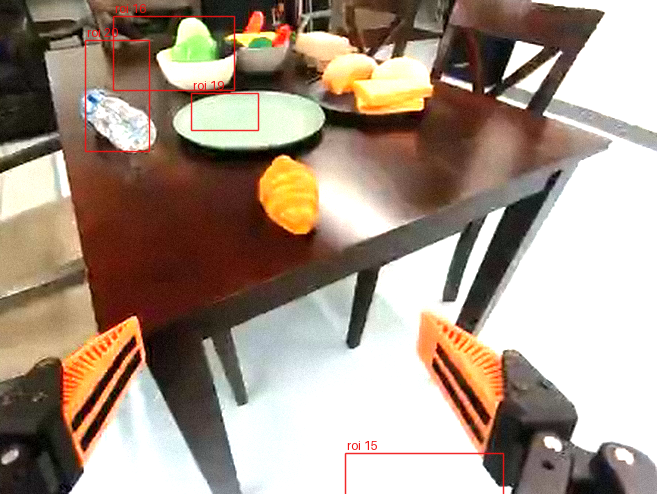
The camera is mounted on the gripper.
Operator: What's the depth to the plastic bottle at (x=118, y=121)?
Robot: 0.471 m.
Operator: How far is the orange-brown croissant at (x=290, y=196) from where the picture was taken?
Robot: 0.375 m.
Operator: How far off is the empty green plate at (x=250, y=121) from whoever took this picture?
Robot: 0.603 m.
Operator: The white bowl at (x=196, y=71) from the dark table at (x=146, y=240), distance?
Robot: 0.475 m.
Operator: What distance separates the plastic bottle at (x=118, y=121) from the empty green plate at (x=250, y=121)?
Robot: 0.212 m.
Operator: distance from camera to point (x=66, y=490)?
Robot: 0.110 m.
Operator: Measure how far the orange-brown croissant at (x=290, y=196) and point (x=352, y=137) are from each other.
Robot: 0.257 m.
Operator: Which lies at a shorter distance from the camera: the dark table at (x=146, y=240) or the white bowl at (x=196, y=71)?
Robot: The dark table.
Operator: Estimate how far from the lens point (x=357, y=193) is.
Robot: 0.453 m.
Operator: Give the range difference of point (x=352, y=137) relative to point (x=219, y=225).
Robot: 0.204 m.
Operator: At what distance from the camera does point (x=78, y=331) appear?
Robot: 0.570 m.
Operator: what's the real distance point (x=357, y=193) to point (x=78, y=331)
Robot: 0.535 m.
